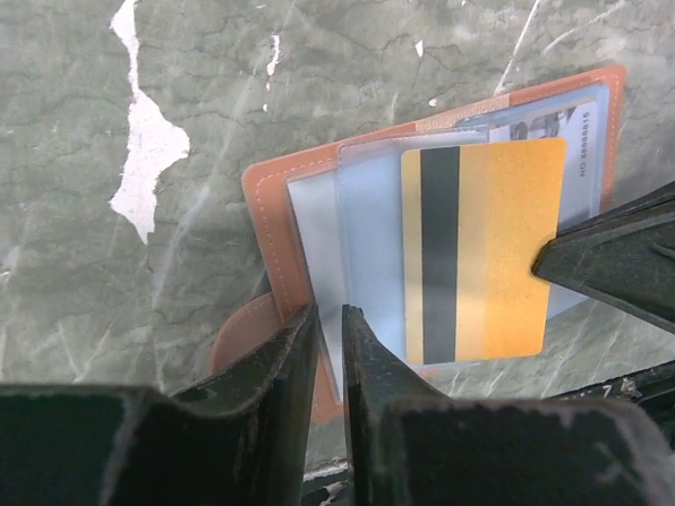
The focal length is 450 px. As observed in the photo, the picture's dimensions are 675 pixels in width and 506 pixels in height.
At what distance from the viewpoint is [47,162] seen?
0.362 feet

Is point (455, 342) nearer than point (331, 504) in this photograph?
Yes

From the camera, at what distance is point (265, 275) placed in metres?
0.14

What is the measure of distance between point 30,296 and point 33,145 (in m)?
0.04

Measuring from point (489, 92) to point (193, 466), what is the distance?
0.505 feet

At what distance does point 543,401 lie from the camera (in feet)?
0.11

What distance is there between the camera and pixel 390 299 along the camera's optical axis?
0.16 m

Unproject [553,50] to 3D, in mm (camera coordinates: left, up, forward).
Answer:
(-81, 76, 164)

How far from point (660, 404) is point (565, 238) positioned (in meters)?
0.22

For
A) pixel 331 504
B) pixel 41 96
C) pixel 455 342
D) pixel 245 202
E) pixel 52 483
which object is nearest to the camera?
pixel 52 483

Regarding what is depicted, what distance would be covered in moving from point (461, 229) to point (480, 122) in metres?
0.04

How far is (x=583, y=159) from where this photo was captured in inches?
7.17

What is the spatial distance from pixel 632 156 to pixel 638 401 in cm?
16.3

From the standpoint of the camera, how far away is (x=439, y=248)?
15.2 centimetres

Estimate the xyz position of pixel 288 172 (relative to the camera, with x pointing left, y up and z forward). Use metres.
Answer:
(0.015, 0.024, 0.136)

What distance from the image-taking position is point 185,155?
123 mm

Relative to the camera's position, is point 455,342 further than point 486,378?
No

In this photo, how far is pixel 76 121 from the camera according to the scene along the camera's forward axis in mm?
110

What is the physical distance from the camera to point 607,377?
0.864 feet

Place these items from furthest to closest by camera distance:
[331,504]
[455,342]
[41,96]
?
[331,504] → [455,342] → [41,96]

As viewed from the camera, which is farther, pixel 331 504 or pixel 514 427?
pixel 331 504

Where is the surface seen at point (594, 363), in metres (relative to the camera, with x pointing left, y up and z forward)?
(-0.149, -0.064, 0.251)

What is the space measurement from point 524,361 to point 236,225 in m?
0.17
